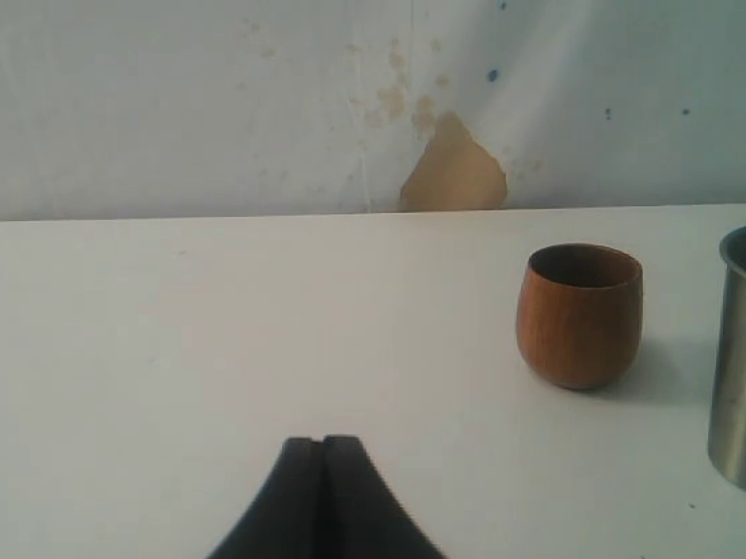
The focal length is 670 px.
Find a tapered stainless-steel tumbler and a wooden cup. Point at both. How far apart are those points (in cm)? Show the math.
Tapered stainless-steel tumbler: pixel (726, 447), depth ≈ 34.7 cm
Wooden cup: pixel (581, 295), depth ≈ 38.1 cm
Gap across the image ≈ 9.9 cm
Depth gap = 38.1 - 34.7 = 3.4 cm
Distance = √(gap across the image² + depth gap²) = √(9.9² + 3.4²) = 10.5 cm
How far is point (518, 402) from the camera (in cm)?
41.6
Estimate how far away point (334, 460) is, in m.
0.10
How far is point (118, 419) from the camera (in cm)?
43.4
